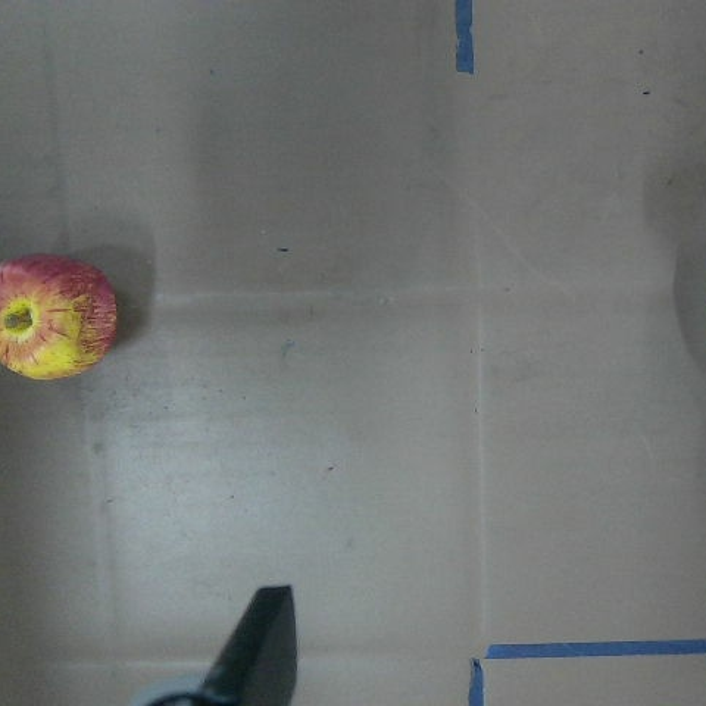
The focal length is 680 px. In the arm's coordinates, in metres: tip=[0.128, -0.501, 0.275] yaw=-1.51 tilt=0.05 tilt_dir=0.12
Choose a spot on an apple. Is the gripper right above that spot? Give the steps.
Apple: at (44, 308)
Where the gripper would land: (470, 418)
Error right in the image ~ -0.226 m
Error up in the image ~ 0.075 m
Image right, in the arm's axes = (cos(yaw), sin(yaw)) = (cos(-1.51), sin(-1.51)) = (0.061, -0.998)
Image up, in the arm's axes = (-sin(yaw), cos(yaw)) = (0.998, 0.061)
Move = error right * image right + error up * image up = -0.226 * (0.061, -0.998) + 0.075 * (0.998, 0.061) = (0.061, 0.230) m
Goal = tip + move = (0.128, -0.501) + (0.061, 0.230) = (0.189, -0.271) m
Length of the move = sqrt(0.061**2 + 0.230**2) = 0.238 m
Lined up (within 0.02 m)? 0.238 >= 0.02, so no
